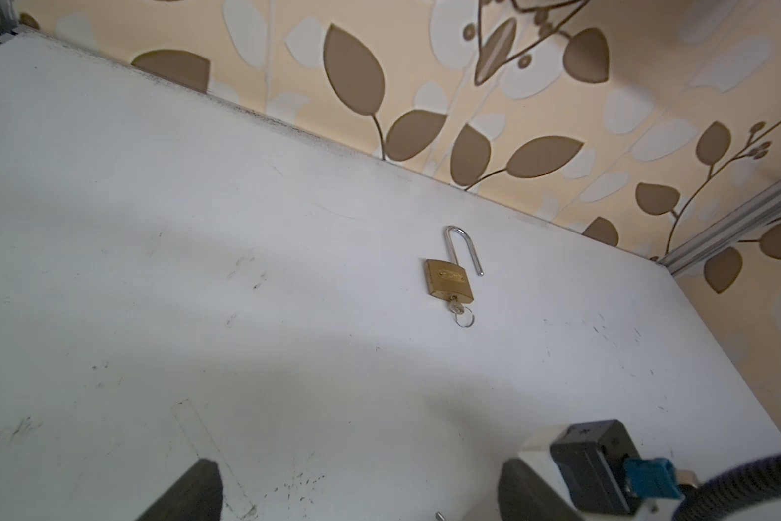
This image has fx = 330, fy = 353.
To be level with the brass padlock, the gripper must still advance 11.6 in.
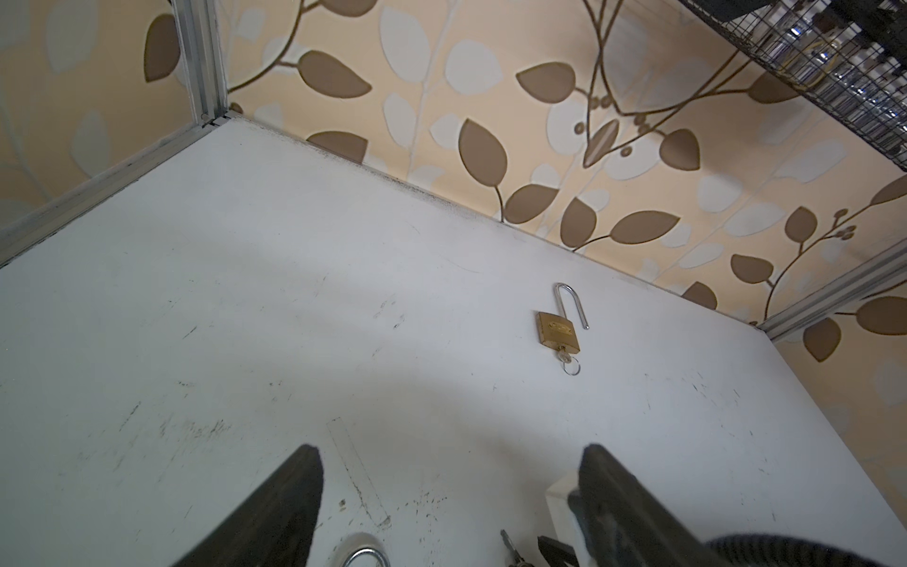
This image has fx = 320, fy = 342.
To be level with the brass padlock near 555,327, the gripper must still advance 11.6 in.
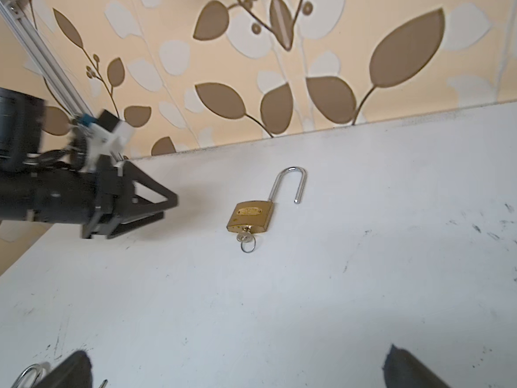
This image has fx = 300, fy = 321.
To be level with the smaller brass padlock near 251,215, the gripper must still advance 11.3 in.
